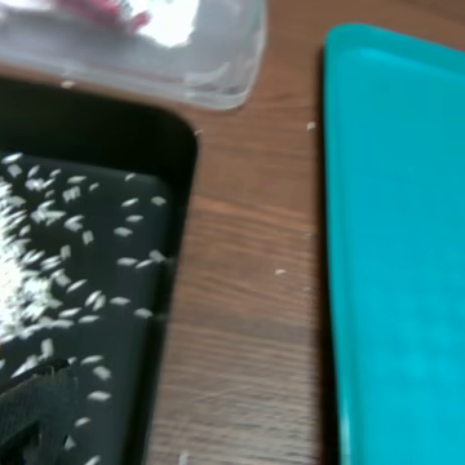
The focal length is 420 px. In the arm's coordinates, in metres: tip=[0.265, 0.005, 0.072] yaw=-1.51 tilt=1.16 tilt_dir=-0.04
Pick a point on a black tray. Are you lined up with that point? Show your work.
Black tray: at (106, 136)
Going straight down, the gripper lands at: (225, 458)
Gap right in the picture: about -0.076 m
Gap up in the picture: about 0.139 m
Picture right, in the arm's axes = (cos(yaw), sin(yaw)) = (cos(-1.51), sin(-1.51)) = (0.061, -0.998)
Picture up, in the arm's axes = (-sin(yaw), cos(yaw)) = (0.998, 0.061)
Move = gap right * picture right + gap up * picture up = -0.076 * (0.061, -0.998) + 0.139 * (0.998, 0.061) = (0.134, 0.084) m
Goal = tip + move = (0.265, 0.005) + (0.134, 0.084) = (0.399, 0.089) m
Distance to move = sqrt(0.134^2 + 0.084^2) = 0.158 m
Lined up (within 0.02 m)? 0.158 >= 0.02, so no
